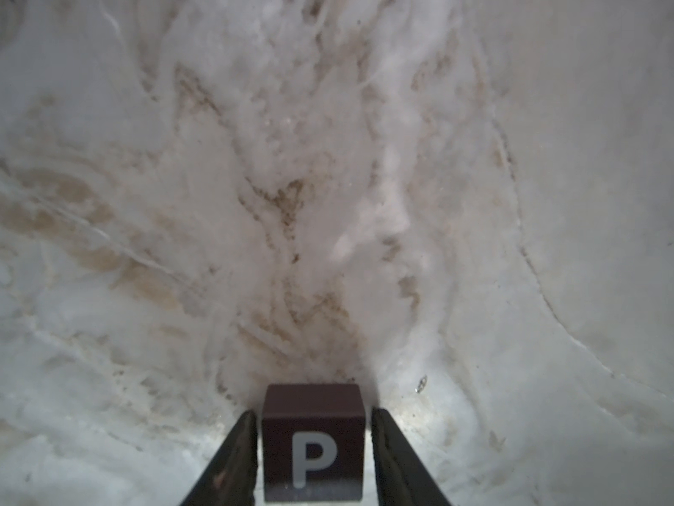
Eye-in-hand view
**Question:** What is the Euclidean distance between pixel (210, 468) and the marble table near (312, 175)?
[a] 75 mm
[b] 42 mm
**Answer:** a

**Question:** What's the depth to the marble table near (312, 175)?
[a] 146 mm
[b] 80 mm
[c] 44 mm
**Answer:** b

**Question:** I'd like to know the distance between pixel (163, 402) and pixel (70, 126).
[a] 28 mm
[b] 39 mm
[c] 80 mm
[d] 56 mm
**Answer:** c

**Question:** Is pixel (572, 398) more remote from the camera than pixel (70, 126)?
[a] No
[b] Yes
**Answer:** b

**Question:** Depth to pixel (125, 203), please.
[a] 77 mm
[b] 152 mm
**Answer:** a

**Question:** So how far away from us is pixel (210, 468) in this picture?
[a] 143 mm
[b] 30 mm
[c] 66 mm
[d] 313 mm
**Answer:** c

**Question:** Depth to pixel (445, 304), please.
[a] 30 mm
[b] 44 mm
[c] 63 mm
[d] 90 mm
**Answer:** d

